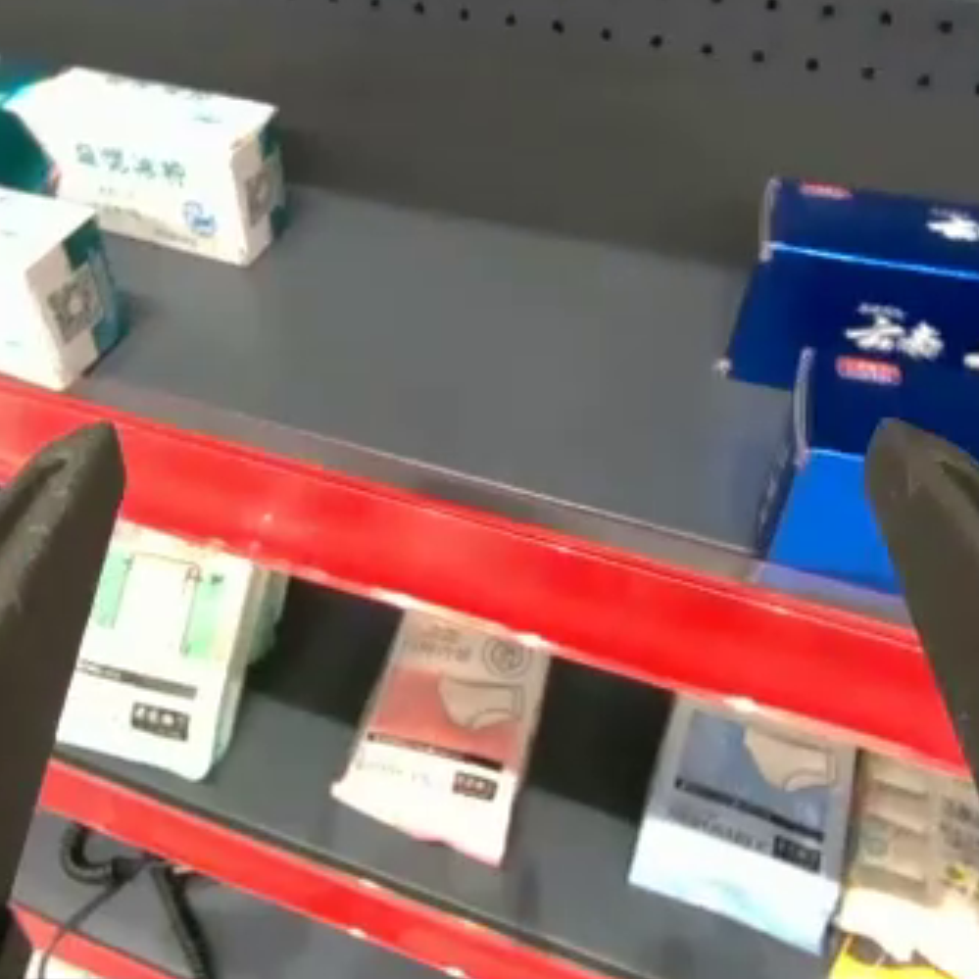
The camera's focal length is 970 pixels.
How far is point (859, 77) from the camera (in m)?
0.43
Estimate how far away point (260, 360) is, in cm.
31.9
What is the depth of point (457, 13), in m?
0.48
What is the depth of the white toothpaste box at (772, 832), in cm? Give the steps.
Physical size ≈ 11.4 cm
Endpoints: (650, 795), (841, 853)
Apparent size = √((841 − 650)² + (853 − 795)²) = 200 px
Distance from the camera = focal length × physical size / apparent size = 970 × 11.4 / 200 = 55.3 cm
